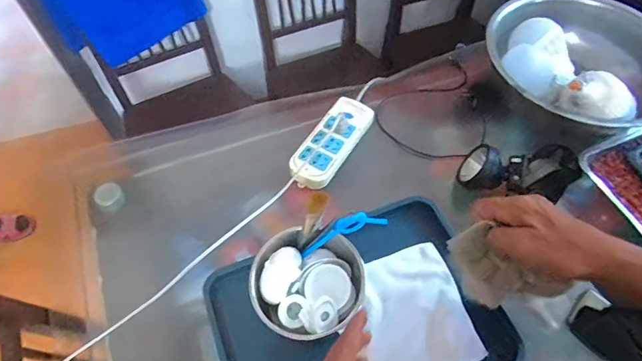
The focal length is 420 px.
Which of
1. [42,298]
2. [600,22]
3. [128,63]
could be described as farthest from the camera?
[42,298]

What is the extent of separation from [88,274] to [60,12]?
75.0 centimetres

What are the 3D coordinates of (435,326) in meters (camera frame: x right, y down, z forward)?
(0.168, 0.214, 0.619)

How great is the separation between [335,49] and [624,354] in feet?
4.405

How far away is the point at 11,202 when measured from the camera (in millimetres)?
1517

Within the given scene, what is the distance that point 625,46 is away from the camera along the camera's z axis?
2.971 feet

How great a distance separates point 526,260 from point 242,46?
1.182m

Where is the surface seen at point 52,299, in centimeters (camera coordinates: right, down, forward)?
(-95.3, 42.3, 151.4)

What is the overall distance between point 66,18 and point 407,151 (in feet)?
3.071

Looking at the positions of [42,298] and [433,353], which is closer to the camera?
[433,353]

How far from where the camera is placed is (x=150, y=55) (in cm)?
126.4

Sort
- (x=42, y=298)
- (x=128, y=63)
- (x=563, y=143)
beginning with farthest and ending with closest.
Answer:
(x=42, y=298), (x=128, y=63), (x=563, y=143)

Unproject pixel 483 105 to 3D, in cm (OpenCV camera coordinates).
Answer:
(33.3, -15.5, 87.1)

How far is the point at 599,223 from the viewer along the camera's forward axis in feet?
2.692

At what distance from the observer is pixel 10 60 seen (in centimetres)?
190.3

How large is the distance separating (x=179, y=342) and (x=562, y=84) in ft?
2.651

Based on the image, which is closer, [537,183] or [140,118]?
[537,183]

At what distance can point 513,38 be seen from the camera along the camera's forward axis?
0.820m

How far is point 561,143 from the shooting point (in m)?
0.801

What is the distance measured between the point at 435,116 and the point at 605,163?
32.5 cm

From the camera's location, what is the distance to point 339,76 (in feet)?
5.259

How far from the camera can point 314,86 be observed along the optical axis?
1622 mm
